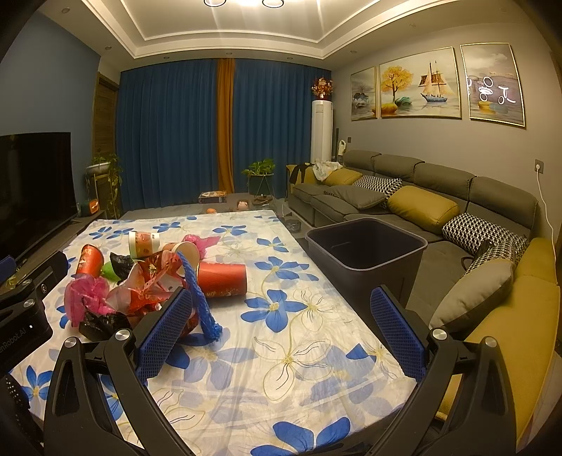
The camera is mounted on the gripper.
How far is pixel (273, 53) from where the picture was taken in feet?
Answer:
8.4 feet.
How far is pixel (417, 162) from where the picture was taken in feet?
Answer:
5.9 feet.
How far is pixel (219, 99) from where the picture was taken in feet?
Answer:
9.6 feet.
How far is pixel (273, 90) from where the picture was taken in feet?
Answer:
10.1 feet.
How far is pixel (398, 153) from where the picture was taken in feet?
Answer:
7.2 feet.
